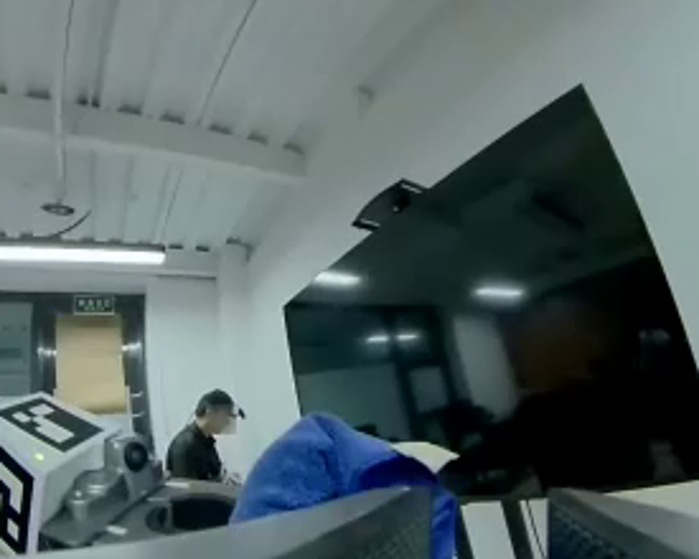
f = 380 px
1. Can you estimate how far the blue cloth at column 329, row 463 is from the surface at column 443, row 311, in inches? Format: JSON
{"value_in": 25.3}
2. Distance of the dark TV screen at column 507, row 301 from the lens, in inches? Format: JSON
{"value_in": 26.0}
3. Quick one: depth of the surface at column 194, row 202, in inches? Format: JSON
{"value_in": 112.9}
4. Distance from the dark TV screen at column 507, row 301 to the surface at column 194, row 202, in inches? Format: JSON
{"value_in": 105.4}
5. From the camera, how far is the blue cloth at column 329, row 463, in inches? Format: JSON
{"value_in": 7.6}
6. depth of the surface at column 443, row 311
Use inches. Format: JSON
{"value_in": 31.4}
